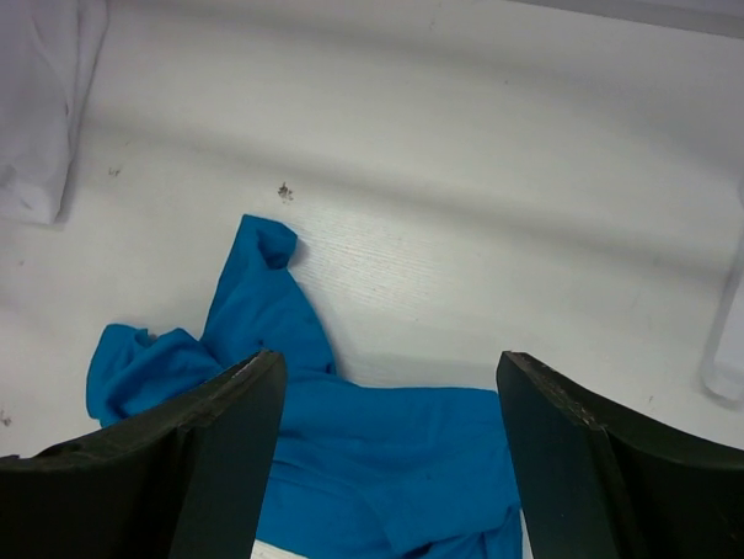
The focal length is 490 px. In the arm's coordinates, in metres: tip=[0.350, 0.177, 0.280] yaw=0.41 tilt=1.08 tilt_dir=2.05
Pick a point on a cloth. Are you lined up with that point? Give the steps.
Cloth: at (391, 485)
Where the gripper would land if it went straight down: (433, 386)
Gap right in the image ≈ -0.030 m
Gap up in the image ≈ -0.070 m
Image right, in the arm's axes = (cos(yaw), sin(yaw)) = (cos(0.41), sin(0.41)) = (0.917, 0.399)
Image up, in the arm's axes = (-sin(yaw), cos(yaw)) = (-0.399, 0.917)
Move = gap right × image right + gap up × image up = -0.030 × (0.917, 0.399) + (-0.070) × (-0.399, 0.917) = (0.000, -0.076) m
Target = tip + move = (0.350, 0.177) + (0.000, -0.076) = (0.350, 0.101) m
Length of the move = √(0.000² + (-0.076)²) = 0.076 m
Lined up (within 0.02 m)? 0.076 ≥ 0.02, so no
